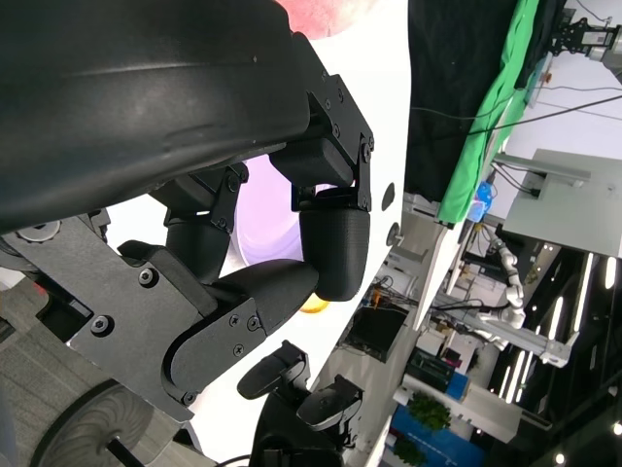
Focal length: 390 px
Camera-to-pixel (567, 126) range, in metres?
1.92 meters
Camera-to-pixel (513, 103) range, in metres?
1.17 meters
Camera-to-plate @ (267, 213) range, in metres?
0.37 meters
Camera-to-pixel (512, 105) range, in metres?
1.17 meters
